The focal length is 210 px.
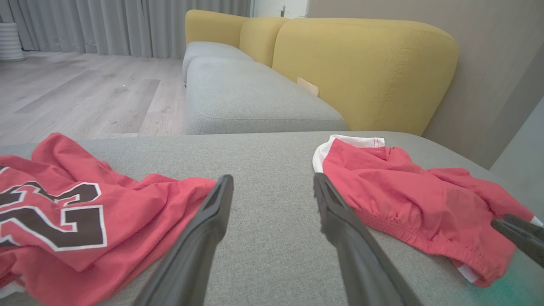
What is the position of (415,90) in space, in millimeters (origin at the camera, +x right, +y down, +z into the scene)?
(484, -243, 687)

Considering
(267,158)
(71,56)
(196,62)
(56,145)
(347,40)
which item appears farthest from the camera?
(71,56)

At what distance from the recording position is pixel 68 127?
1.066m

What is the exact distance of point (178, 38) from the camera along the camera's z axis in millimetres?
3057

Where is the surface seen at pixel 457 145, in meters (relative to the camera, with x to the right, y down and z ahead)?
(0.685, -0.063, 0.745)

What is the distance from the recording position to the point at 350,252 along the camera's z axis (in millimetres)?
68

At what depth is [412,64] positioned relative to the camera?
2.089 feet

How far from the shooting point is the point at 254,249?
20.8 cm

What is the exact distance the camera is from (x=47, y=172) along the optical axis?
0.668 ft

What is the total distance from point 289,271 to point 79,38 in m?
3.999

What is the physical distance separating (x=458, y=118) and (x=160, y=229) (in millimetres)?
983

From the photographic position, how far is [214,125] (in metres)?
0.607

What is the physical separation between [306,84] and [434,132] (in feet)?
2.070

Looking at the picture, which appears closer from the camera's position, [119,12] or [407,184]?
[407,184]

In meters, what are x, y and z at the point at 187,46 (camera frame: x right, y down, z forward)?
(-0.893, -1.219, 2.160)

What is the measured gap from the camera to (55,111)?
1199 mm

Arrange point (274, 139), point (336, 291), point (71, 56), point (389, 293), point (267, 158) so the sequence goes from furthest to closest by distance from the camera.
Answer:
1. point (71, 56)
2. point (274, 139)
3. point (267, 158)
4. point (336, 291)
5. point (389, 293)

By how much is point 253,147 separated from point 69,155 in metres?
0.253

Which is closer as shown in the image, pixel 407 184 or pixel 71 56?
pixel 407 184

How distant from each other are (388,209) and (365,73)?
65.2 centimetres

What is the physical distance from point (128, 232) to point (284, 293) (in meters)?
0.144

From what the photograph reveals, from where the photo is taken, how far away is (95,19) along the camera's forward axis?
2.595m

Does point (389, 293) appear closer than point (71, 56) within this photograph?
Yes
